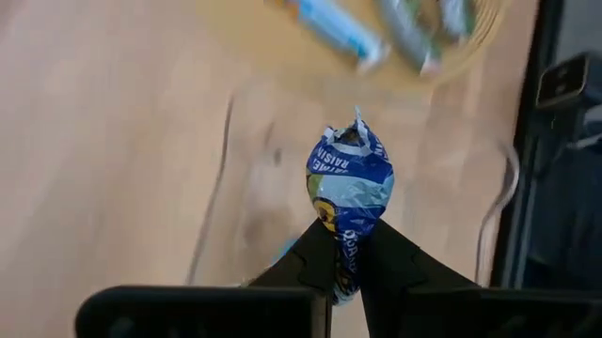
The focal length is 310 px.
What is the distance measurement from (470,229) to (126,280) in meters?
0.29

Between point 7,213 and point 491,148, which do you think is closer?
point 7,213

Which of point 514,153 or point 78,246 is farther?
point 514,153

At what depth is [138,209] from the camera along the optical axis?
0.24 metres

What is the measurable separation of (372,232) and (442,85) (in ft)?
0.88

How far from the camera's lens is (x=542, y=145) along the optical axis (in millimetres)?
295

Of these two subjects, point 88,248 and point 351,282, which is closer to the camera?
point 351,282

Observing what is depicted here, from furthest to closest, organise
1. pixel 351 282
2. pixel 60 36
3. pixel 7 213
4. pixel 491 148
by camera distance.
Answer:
pixel 491 148
pixel 60 36
pixel 7 213
pixel 351 282

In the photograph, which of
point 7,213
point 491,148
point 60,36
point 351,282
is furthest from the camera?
point 491,148

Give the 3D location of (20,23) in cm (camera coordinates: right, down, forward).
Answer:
(-23.6, -12.5, 25.2)

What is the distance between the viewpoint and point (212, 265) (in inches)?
9.34

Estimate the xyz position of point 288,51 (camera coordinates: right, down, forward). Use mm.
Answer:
(-14, -113, 282)

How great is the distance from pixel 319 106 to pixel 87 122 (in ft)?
0.63

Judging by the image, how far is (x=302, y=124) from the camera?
271 millimetres

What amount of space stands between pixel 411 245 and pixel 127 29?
0.981 ft

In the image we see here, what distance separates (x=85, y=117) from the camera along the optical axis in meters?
0.24

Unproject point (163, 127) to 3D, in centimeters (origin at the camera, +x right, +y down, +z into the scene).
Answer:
(-11.7, -3.8, 25.3)

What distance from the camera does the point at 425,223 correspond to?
0.890 feet

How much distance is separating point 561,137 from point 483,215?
9.9cm

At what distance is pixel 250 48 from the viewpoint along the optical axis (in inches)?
10.90

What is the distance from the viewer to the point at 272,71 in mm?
276

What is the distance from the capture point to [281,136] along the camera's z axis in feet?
0.87
